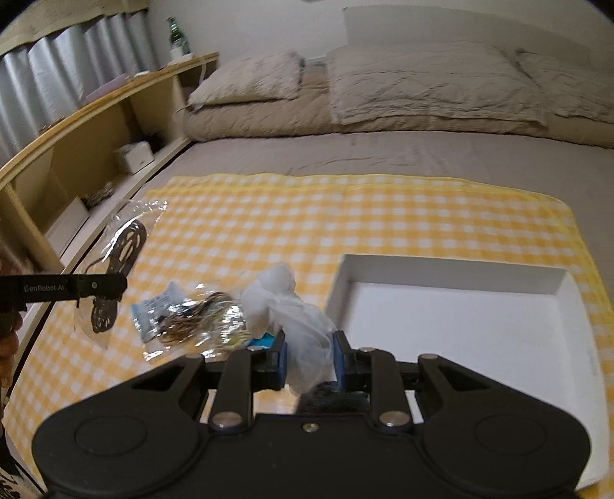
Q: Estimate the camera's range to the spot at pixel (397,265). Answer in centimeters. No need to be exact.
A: 34 centimeters.
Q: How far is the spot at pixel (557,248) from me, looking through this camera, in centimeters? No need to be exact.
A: 34 centimeters.
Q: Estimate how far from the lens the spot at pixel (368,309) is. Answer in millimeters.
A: 341 millimeters.
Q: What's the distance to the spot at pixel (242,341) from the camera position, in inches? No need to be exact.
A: 12 inches.
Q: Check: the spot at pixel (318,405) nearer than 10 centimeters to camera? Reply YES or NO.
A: NO.
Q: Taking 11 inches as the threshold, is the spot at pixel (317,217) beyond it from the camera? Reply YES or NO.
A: YES.
